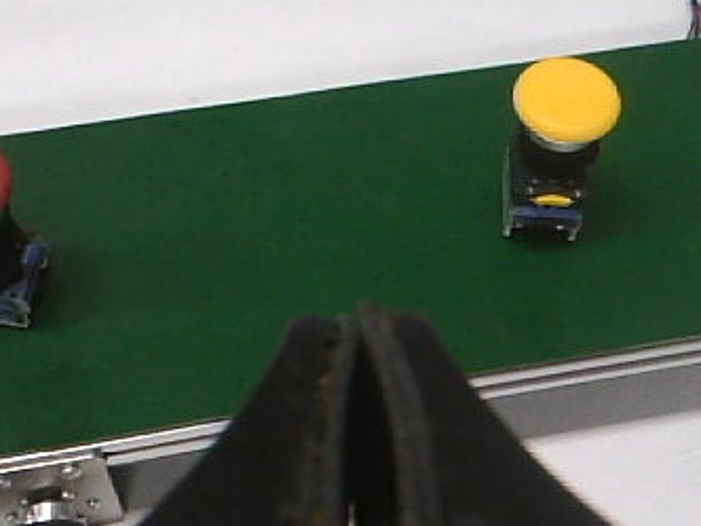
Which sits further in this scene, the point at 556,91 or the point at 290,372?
the point at 556,91

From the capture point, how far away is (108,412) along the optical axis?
0.385 meters

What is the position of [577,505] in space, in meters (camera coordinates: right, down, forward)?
(0.017, 0.018, 0.080)

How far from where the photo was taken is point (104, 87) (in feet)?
1.806

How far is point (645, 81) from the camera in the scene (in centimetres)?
46.5

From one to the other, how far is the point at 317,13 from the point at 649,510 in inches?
12.32

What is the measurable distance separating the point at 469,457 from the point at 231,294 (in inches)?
12.98

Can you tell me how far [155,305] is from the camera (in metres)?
0.408

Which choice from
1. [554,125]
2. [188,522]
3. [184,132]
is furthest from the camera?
[184,132]

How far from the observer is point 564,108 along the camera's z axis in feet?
1.196

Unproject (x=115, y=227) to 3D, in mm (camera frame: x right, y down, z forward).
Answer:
(-96, -15, 425)

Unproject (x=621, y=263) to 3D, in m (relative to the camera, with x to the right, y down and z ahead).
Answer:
(0.109, 0.000, 0.417)

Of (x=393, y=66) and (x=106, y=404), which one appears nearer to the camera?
(x=106, y=404)

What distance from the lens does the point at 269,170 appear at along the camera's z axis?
1.446 feet

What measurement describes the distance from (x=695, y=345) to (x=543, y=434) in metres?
0.083

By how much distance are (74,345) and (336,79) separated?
0.737 ft

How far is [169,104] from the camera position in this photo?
0.545 meters

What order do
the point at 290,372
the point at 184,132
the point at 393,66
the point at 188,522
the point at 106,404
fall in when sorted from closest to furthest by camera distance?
the point at 188,522
the point at 290,372
the point at 106,404
the point at 184,132
the point at 393,66

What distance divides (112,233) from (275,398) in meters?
0.340

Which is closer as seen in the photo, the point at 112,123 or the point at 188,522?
the point at 188,522

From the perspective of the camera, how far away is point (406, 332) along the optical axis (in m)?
0.111

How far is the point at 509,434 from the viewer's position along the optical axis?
0.090 m

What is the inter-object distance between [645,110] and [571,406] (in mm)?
134
